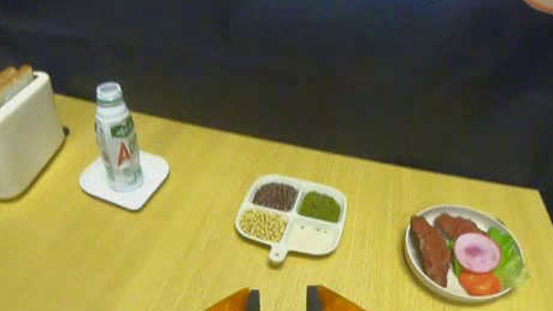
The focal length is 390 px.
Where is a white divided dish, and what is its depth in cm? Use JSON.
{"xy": [312, 236], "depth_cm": 53.8}
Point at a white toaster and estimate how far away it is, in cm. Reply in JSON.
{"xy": [3, 140], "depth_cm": 48.0}
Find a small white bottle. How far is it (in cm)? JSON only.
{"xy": [115, 122], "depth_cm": 50.7}
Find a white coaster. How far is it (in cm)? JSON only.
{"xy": [93, 180], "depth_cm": 58.6}
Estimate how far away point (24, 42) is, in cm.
74.5
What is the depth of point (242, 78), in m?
0.654
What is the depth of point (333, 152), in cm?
70.9
